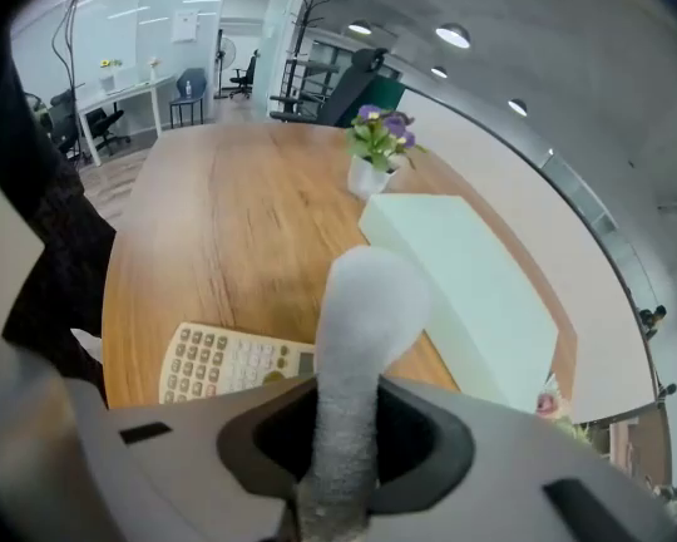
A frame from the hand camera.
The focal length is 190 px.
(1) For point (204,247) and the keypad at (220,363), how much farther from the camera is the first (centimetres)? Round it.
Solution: 6 cm.
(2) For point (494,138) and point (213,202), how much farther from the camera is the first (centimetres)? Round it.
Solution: 31 cm.
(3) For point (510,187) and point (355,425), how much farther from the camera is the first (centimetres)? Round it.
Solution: 46 cm.
